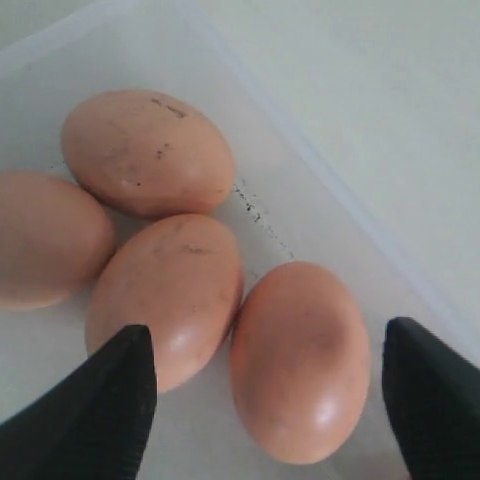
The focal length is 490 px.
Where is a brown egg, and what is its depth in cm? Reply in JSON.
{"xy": [299, 359], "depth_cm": 13.7}
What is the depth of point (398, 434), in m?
0.11
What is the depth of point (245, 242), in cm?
19.6
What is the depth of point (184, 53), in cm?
22.3
